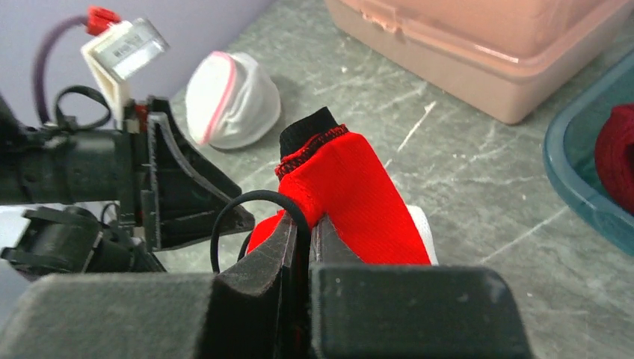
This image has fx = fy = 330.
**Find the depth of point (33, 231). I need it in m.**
0.367 m

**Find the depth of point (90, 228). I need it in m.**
0.406 m

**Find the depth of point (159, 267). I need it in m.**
0.478 m

